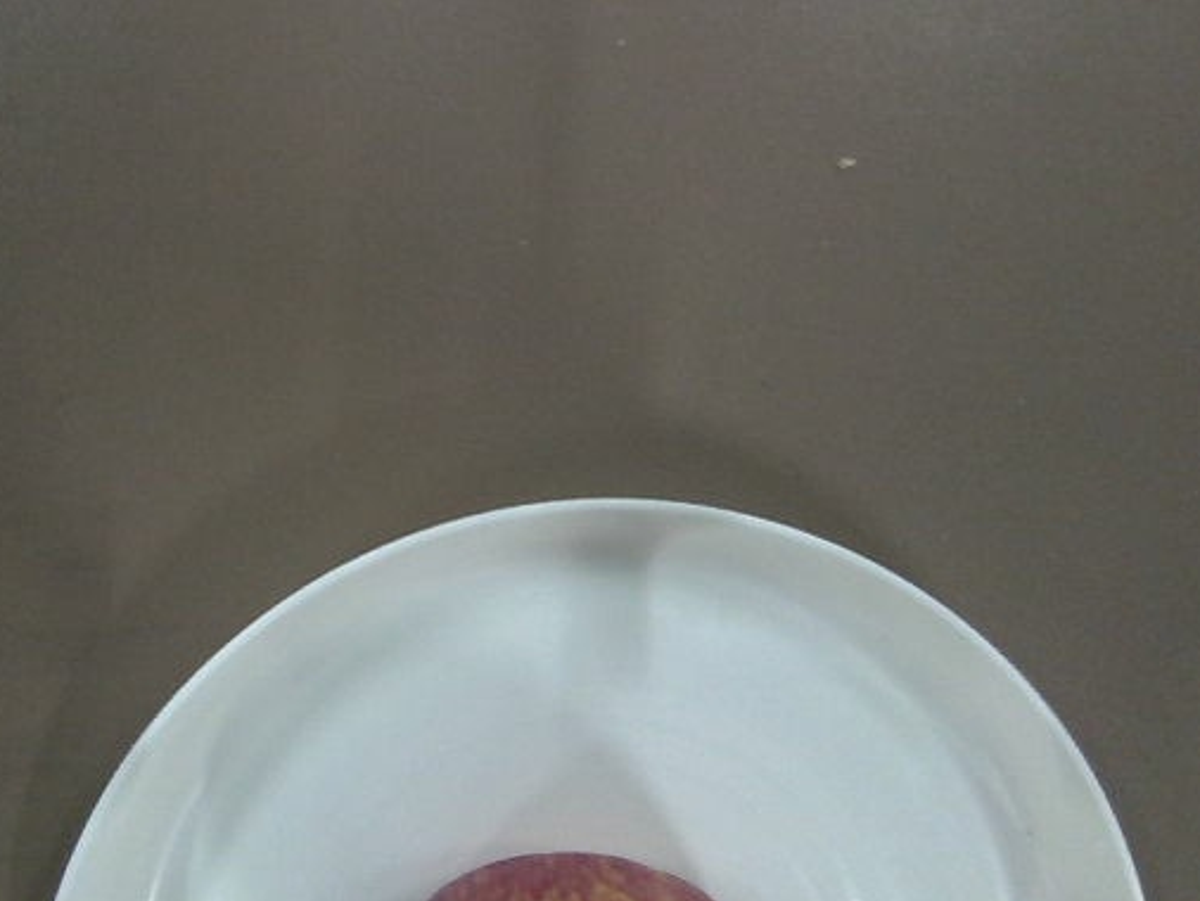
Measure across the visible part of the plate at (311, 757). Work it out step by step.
True span ≈ 14.5 cm
Opposite edges: (152, 721), (1058, 721)
Span in the image = 1058 - 152 = 906 px
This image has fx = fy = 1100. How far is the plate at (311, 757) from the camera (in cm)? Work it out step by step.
Depth = focal length × true span / span in the image = 1100 × 14.5 / 906 = 17.6 cm
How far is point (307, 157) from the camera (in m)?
0.193
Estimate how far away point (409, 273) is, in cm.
19.4
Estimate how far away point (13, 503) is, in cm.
19.3
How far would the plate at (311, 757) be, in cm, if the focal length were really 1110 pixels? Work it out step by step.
Depth = focal length × true span / span in the image = 1110 × 14.5 / 906 = 17.8 cm
